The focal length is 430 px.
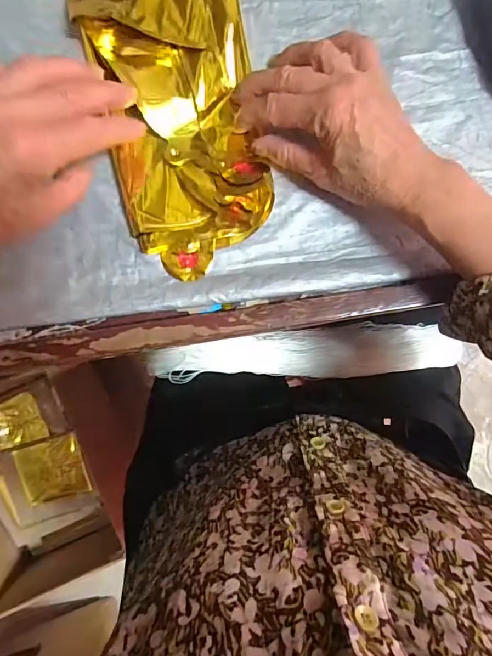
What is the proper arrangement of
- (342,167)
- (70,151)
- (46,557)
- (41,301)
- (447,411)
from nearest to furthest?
(70,151)
(342,167)
(41,301)
(447,411)
(46,557)

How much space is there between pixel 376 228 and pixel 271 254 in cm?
9.2

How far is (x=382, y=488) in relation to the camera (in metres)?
0.27

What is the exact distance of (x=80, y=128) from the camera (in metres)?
0.28

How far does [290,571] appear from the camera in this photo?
8.53 inches

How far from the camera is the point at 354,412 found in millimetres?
522

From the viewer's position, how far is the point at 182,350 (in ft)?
1.69

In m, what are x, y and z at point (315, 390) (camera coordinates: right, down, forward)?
(0.089, 0.080, 0.533)

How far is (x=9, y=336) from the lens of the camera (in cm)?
34.3

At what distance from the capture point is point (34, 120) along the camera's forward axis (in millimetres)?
261

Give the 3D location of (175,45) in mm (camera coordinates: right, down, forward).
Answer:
(-53, -219, 351)

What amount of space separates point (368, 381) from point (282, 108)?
13.03 inches

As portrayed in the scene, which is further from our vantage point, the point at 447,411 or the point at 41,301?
the point at 447,411

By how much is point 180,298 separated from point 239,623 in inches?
8.78

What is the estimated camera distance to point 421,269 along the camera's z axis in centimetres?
35.4

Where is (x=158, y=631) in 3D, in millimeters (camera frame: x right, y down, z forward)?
(-42, 148, 207)

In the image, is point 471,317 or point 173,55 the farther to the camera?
point 173,55

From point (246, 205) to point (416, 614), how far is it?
0.29 m

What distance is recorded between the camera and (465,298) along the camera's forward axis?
31.1 centimetres

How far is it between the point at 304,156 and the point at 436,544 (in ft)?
0.90

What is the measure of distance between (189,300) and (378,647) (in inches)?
9.90

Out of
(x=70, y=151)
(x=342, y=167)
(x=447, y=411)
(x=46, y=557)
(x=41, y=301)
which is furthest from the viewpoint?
(x=46, y=557)

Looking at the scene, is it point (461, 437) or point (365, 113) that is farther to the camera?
point (461, 437)
